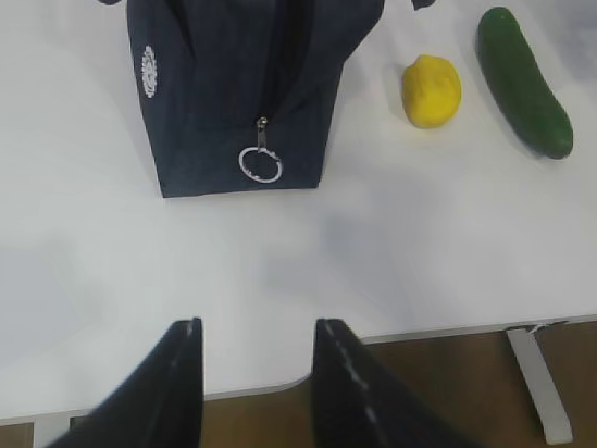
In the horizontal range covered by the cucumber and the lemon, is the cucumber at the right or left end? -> right
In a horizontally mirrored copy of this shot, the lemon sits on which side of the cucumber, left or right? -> right
